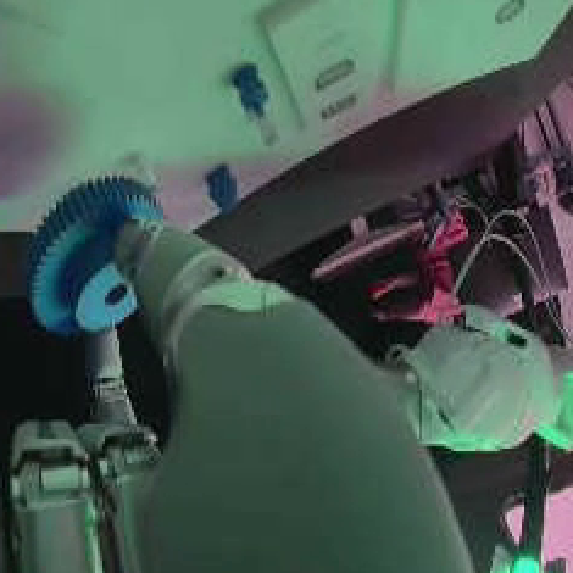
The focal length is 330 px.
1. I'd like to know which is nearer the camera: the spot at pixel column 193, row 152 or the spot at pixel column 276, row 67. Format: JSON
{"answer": "spot at pixel column 276, row 67"}
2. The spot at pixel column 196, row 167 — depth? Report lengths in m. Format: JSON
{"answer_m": 0.223}
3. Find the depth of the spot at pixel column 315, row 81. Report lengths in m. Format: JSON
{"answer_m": 0.182}
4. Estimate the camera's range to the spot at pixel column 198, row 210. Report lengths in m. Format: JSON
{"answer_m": 0.295}
